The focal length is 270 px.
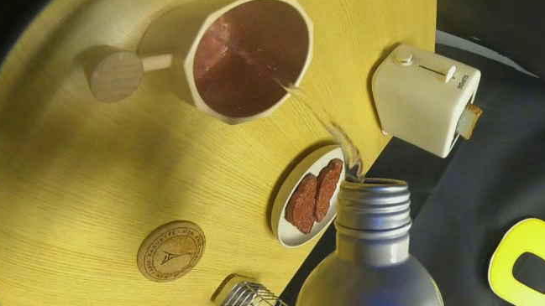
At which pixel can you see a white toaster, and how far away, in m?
(422, 98), 0.366 m

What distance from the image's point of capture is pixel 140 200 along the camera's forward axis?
9.35 inches

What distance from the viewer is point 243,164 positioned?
0.329m

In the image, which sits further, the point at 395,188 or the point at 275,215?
the point at 275,215

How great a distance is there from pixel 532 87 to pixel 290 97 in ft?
3.064

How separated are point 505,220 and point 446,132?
433 millimetres

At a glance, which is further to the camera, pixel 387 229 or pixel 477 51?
pixel 477 51

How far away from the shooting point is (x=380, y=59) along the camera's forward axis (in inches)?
17.06

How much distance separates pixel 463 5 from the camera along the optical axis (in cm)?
59.2

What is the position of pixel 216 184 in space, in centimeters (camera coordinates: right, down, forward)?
(-6.5, 3.7, 30.7)

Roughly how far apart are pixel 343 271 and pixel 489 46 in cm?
100.8

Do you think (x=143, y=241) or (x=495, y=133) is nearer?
(x=143, y=241)

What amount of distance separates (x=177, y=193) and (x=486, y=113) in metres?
0.873

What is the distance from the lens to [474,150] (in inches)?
25.29

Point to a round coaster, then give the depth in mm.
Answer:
(171, 251), 286 mm

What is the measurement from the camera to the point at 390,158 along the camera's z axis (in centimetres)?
73.0

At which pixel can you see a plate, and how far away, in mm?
[289,225], 452 mm

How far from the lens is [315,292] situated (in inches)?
3.56

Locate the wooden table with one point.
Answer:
(81, 142)

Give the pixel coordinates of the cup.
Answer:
(248, 56)

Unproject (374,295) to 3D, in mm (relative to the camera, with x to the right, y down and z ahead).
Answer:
(32, 55, 76)

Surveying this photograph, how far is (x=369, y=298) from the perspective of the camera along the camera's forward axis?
7.6cm
